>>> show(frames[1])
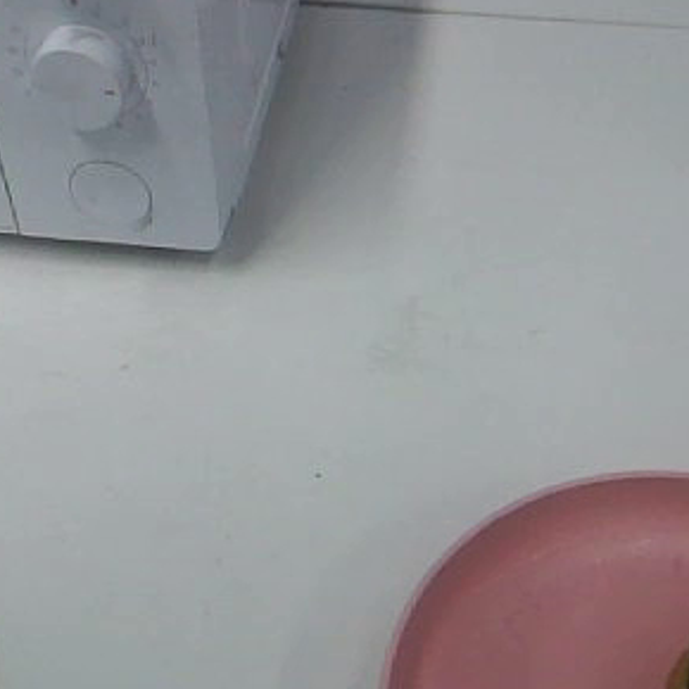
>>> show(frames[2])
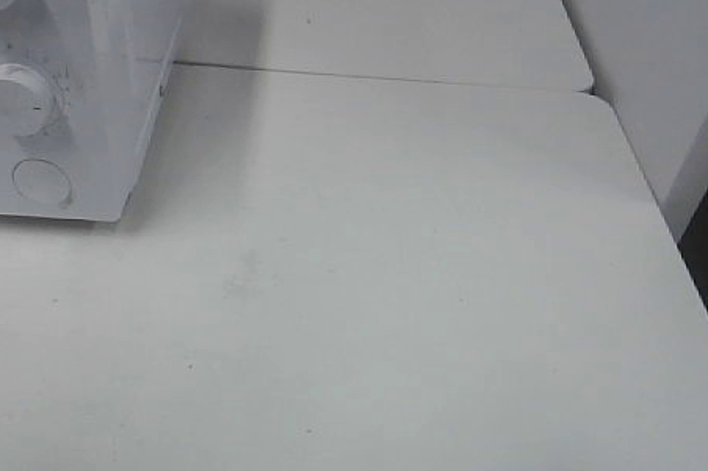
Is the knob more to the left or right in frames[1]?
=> left
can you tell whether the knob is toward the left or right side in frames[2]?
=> left
